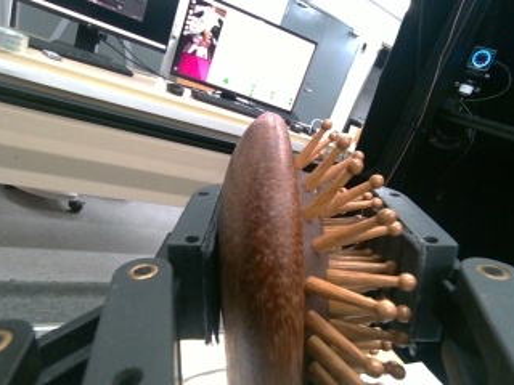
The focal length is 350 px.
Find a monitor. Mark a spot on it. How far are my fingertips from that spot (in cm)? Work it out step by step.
Where the fingertips would meet: pixel (292, 212), depth ≈ 11.2 cm
Monitor: pixel (241, 56), depth ≈ 155.5 cm
Forward = object depth − fingertip depth = 155.5 − 11.2 = 144.3 cm
Right of the fingertips ≈ -9.0 cm
Down from the fingertips ≈ -61.3 cm
Straight-line distance = √(forward² + right² + down²) = √(144.3² + (-9.0)² + (-61.3)²) = 157.0 cm
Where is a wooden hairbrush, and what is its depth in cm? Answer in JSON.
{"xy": [278, 212], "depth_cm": 7.5}
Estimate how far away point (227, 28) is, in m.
1.489
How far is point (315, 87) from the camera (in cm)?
509.1
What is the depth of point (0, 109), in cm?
101.6
